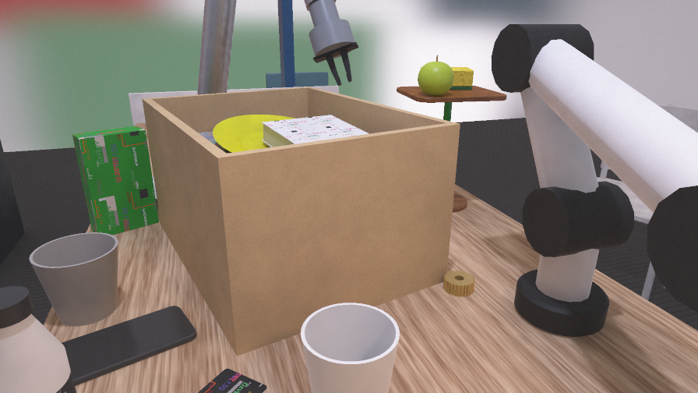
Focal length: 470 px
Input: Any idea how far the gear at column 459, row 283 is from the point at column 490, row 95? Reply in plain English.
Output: The vector from the gear at column 459, row 283 to the point at column 490, row 95 has a length of 35.7 cm.
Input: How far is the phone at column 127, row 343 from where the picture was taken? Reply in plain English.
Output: The z-distance from the camera to the phone at column 127, row 343 is 50.8 cm.
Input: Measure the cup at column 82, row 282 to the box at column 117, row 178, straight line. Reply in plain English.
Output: A straight line from the cup at column 82, row 282 to the box at column 117, row 178 would be 28.1 cm long.
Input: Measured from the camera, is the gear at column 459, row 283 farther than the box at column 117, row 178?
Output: no
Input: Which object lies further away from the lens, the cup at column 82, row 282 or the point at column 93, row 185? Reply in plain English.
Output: Of the cup at column 82, row 282 and the point at column 93, row 185, the one with the larger depth is the point at column 93, row 185.
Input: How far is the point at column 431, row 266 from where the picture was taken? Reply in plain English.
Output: In camera coordinates, the point at column 431, row 266 has a depth of 62.4 cm.
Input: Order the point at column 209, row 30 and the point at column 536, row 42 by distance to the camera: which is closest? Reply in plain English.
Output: Of the two, the point at column 209, row 30 and the point at column 536, row 42, the one nearest the camera is the point at column 536, row 42.
